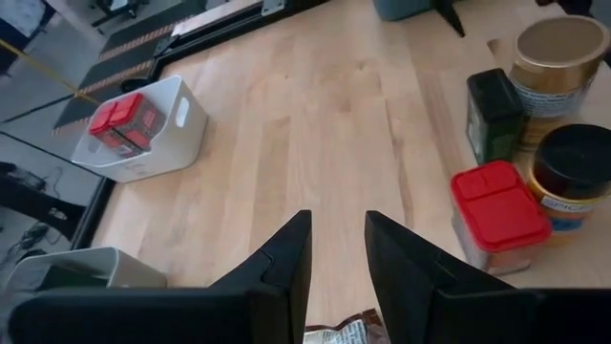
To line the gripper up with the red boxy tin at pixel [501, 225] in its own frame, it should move 122 millimeters to the right and 49 millimeters down.
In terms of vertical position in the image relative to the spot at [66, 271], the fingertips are further up.
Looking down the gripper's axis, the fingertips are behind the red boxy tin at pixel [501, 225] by 90 millimeters.
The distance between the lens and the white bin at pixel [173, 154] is 475 millimeters.
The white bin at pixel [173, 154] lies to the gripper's left.
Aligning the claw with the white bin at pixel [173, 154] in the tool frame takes 219 millimeters to the left and 77 millimeters down.
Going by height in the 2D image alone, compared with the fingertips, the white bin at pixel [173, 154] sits higher.
